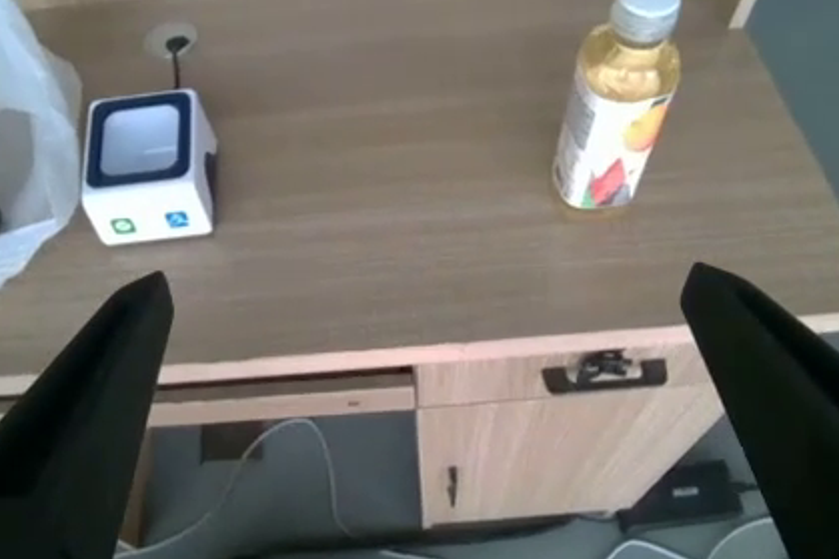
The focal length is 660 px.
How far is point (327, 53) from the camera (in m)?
0.67
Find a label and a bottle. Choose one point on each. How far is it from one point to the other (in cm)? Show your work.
Label: at (607, 127), depth ≈ 45.0 cm
Bottle: at (629, 63), depth ≈ 41.8 cm
Difference in the image plane ≈ 3.1 cm
Depth difference = 45.0 − 41.8 = 3.2 cm
Straight-line distance = √(difference in the image plane² + depth difference²) = √(3.1² + 3.2²) = 4.5 cm
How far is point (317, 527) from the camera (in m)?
1.12
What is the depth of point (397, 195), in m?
0.56
